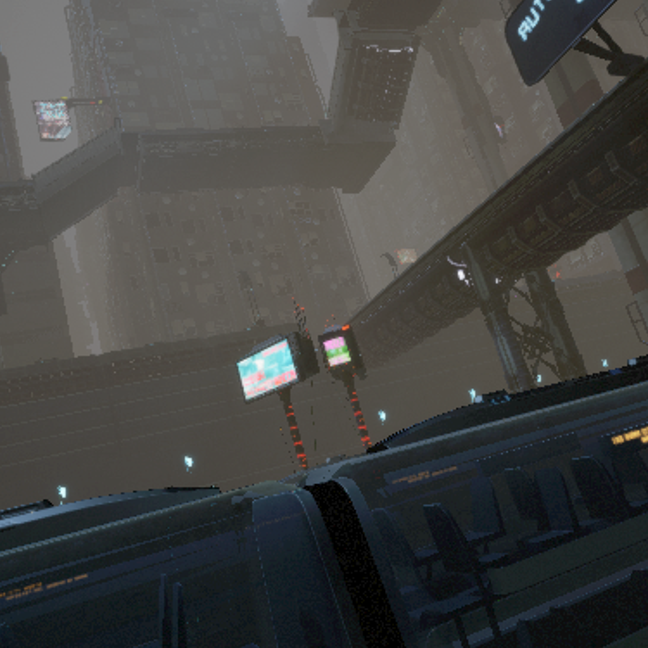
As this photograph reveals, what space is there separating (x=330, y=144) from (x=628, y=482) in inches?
1319

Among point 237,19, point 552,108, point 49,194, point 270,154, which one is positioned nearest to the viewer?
point 49,194

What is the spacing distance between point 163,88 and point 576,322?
38.5 metres

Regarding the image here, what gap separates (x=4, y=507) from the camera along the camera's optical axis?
23967 mm

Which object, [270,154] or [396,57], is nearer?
[396,57]

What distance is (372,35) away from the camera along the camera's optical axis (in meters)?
36.0

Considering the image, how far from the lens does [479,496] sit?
24.2ft

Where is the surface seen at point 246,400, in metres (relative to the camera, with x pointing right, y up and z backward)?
(-2.66, -2.60, -18.36)

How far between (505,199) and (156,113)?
37.0 meters

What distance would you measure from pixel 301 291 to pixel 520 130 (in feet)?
127

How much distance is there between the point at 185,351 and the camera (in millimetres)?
30044

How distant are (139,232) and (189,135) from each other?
36.2 ft

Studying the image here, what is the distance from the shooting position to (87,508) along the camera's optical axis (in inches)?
189

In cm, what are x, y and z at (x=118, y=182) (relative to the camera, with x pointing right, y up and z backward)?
(-1395, 945, -3709)

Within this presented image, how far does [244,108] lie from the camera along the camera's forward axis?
51161 millimetres

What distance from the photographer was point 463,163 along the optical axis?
76.3 metres

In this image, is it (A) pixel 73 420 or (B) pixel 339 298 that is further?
(B) pixel 339 298

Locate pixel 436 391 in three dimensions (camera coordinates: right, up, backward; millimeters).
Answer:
(6863, -4293, -34771)

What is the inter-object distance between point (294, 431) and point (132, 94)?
1524 inches

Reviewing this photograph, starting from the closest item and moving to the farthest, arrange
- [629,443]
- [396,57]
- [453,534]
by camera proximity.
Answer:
[453,534] → [629,443] → [396,57]

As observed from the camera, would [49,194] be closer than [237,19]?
Yes

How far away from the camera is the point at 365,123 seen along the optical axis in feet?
129

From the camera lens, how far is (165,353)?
29.6m
